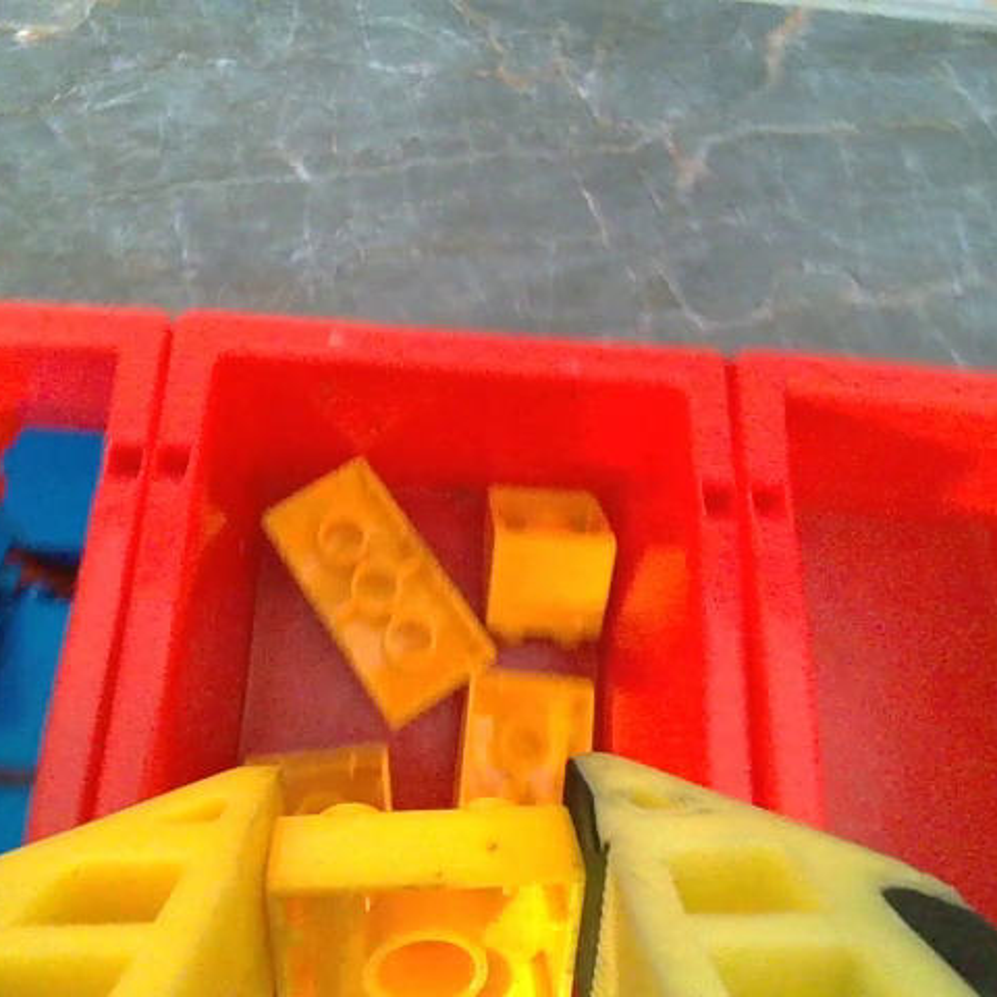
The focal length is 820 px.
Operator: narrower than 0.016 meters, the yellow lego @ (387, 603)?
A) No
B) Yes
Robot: A
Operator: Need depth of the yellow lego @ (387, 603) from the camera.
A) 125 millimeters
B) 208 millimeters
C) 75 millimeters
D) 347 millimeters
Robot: B
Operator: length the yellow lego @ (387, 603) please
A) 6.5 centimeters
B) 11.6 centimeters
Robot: A
